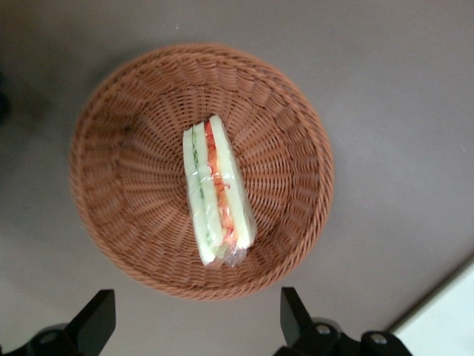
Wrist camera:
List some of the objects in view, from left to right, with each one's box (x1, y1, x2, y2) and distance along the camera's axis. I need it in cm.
- brown wicker basket: [70, 44, 333, 300], 35.6 cm
- wrapped sandwich: [183, 116, 256, 268], 27.9 cm

